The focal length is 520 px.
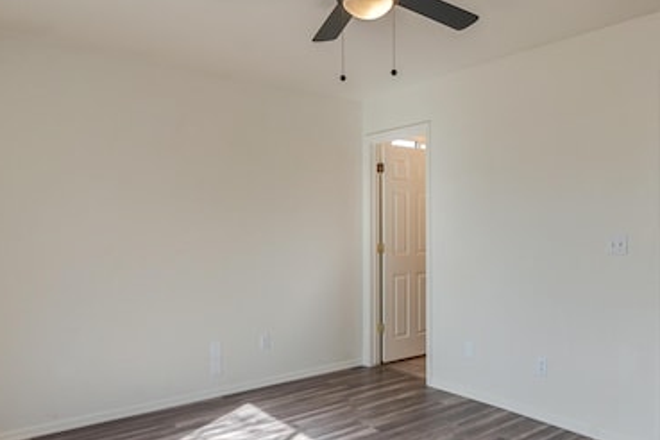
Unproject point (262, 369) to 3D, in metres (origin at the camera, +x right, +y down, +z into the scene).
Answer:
(-0.54, 1.22, 4.33)

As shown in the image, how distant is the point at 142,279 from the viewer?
12.5 feet

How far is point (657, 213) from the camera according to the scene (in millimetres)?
2774

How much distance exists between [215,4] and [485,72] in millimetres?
1976

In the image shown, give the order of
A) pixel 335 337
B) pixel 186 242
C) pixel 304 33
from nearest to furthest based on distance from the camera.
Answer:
pixel 304 33, pixel 186 242, pixel 335 337

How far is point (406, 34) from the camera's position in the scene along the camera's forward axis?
320cm

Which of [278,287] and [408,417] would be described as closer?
[408,417]

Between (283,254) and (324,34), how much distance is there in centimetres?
229

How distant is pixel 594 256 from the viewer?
309 cm

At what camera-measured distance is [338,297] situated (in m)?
4.79

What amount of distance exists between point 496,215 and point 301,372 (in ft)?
7.07

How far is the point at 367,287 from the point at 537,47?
8.41 ft

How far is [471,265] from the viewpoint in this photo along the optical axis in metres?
3.88

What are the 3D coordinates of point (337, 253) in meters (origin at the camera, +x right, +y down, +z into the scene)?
(0.08, 0.30, 4.79)

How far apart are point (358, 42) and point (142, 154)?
1.72m

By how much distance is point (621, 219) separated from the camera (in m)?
2.95

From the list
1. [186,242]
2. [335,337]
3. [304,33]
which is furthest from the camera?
[335,337]

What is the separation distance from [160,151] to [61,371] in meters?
1.60

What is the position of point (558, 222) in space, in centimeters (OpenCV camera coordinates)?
(150, 2, 328)

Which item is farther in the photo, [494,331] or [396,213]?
[396,213]

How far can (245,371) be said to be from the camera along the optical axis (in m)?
4.25

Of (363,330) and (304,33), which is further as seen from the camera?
(363,330)

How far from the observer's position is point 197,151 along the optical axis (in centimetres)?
406
